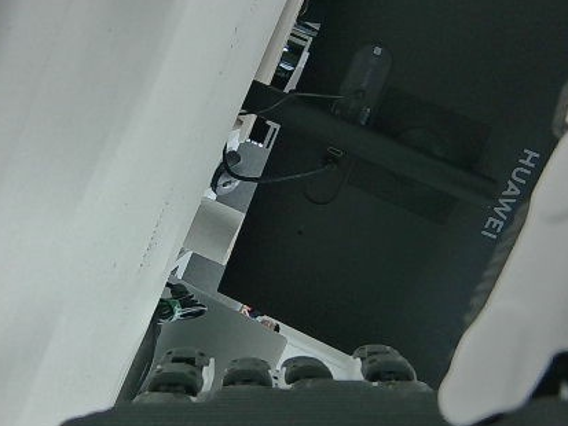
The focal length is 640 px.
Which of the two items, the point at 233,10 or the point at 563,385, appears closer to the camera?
the point at 563,385

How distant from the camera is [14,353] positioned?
0.27 metres

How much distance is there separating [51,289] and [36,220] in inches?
2.36

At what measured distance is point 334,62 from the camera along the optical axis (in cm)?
72.4

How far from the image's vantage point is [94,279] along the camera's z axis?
0.34 metres

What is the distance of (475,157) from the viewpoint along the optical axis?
0.71 meters

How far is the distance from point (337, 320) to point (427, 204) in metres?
0.18

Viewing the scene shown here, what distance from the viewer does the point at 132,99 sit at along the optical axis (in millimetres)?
275

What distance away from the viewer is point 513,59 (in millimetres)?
689

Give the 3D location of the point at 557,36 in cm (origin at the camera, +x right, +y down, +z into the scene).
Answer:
(28.6, -18.5, 67.8)

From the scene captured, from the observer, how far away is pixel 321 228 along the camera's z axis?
30.25 inches

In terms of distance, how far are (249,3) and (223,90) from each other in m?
0.06

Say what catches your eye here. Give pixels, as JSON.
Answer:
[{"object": "dark monitor", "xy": [417, 143]}]

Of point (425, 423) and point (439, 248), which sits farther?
point (439, 248)

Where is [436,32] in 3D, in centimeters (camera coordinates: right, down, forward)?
(16.5, -19.6, 69.9)

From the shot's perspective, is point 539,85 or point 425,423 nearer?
point 425,423

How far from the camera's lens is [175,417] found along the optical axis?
93 millimetres

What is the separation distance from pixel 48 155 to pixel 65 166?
18 mm
